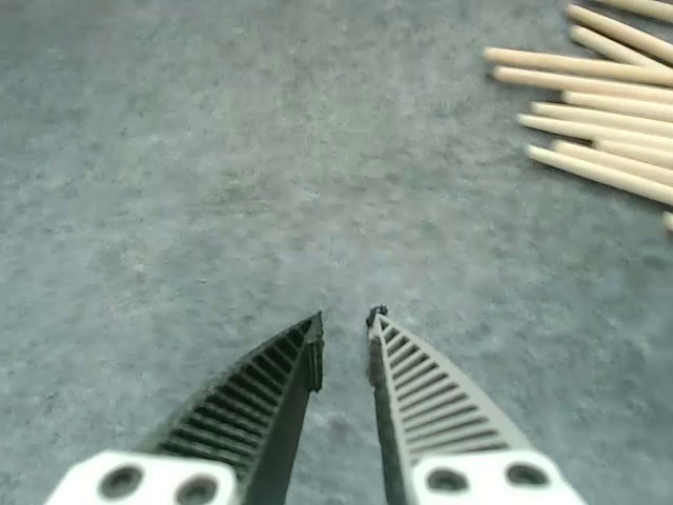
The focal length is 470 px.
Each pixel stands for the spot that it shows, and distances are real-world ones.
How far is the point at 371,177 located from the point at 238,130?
0.082 meters

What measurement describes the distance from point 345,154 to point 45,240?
0.557ft

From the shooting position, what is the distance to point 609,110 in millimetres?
175

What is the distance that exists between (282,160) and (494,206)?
0.099 meters

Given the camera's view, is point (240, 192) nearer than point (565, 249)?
No

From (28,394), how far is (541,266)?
22.2 cm

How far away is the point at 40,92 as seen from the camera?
0.325 meters

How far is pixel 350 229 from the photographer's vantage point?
194 mm

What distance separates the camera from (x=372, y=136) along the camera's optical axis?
0.694ft

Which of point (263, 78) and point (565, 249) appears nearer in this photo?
point (565, 249)

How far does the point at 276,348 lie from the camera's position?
0.115 metres

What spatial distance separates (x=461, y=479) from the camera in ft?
0.231

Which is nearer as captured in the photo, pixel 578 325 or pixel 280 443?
pixel 280 443

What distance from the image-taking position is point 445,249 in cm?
17.7

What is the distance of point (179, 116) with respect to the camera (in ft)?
0.866

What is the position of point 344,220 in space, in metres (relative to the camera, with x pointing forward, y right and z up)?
(0.197, 0.004, 0.013)

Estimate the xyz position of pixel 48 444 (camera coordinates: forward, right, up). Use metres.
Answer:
(0.199, -0.120, -0.081)

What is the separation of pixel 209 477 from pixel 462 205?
0.139 m

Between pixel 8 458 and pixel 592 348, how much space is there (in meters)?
0.233

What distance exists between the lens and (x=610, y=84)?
0.177 meters

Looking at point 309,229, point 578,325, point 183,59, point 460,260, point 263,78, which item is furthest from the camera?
point 183,59

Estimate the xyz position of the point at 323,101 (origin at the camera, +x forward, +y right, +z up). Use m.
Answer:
(0.231, -0.006, 0.073)

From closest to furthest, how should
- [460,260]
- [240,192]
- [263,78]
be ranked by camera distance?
[460,260], [240,192], [263,78]
